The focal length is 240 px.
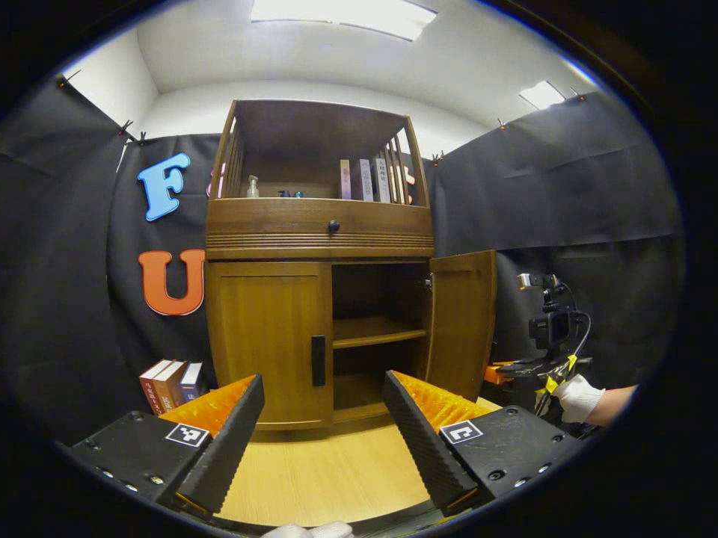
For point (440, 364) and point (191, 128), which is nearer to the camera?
point (440, 364)

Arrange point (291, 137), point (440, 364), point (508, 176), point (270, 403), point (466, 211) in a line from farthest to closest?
1. point (466, 211)
2. point (508, 176)
3. point (291, 137)
4. point (440, 364)
5. point (270, 403)

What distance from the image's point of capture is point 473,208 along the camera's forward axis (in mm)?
1143

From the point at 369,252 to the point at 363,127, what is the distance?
508 mm

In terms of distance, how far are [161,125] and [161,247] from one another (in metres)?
1.10

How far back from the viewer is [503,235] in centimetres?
106.0

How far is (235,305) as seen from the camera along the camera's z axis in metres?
0.43

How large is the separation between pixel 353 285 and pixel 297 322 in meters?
0.43

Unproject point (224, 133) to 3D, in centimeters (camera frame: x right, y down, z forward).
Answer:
(-31.7, -38.8, 43.1)

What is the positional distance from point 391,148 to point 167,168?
0.92m

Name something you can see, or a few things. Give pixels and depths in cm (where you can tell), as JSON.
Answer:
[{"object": "desk", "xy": [322, 471]}, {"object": "inner shelf", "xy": [375, 332], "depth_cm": 60.1}, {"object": "shoe cabinet", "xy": [315, 246], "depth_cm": 48.7}]

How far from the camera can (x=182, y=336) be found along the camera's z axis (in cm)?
72.1

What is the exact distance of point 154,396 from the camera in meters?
0.33

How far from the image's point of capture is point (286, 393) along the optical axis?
46.6 cm

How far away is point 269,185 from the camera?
2.603 ft

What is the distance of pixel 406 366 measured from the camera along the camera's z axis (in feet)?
2.23

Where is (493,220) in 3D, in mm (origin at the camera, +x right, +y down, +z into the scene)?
(701, -279, 1077)

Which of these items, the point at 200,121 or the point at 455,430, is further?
the point at 200,121
